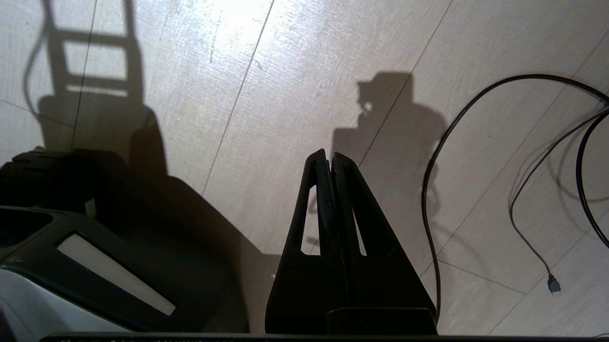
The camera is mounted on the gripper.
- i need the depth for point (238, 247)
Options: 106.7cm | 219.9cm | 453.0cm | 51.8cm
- 51.8cm
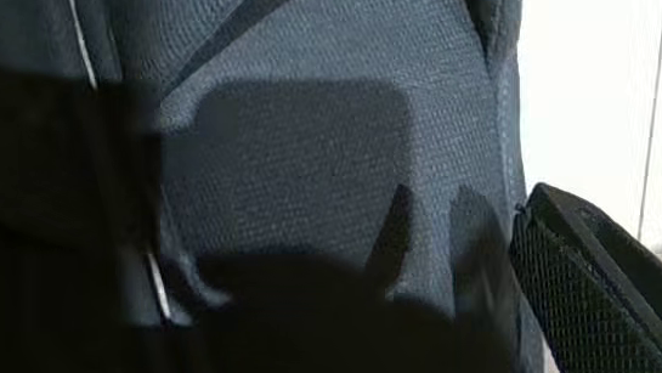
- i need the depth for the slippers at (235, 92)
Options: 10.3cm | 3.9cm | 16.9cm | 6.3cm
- 16.9cm
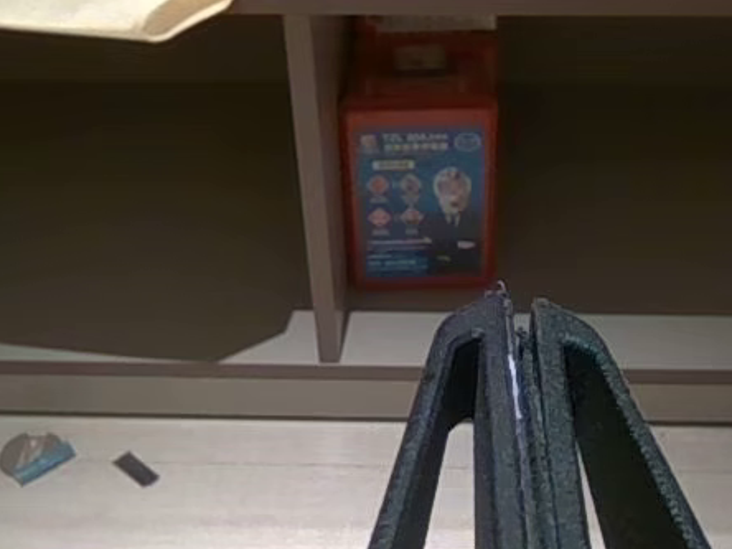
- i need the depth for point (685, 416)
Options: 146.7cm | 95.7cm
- 95.7cm
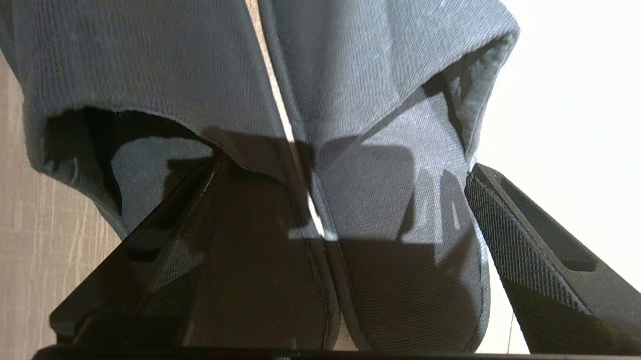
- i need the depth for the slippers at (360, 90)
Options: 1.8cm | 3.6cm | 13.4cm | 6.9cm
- 13.4cm
